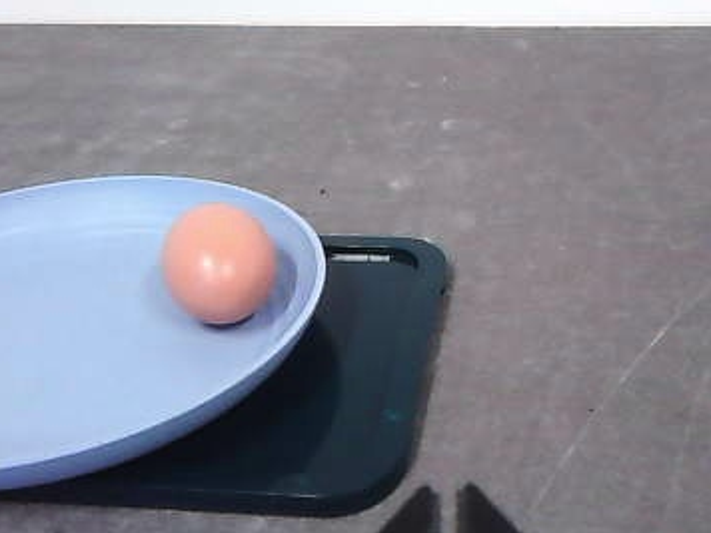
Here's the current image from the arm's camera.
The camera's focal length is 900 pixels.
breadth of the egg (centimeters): 4
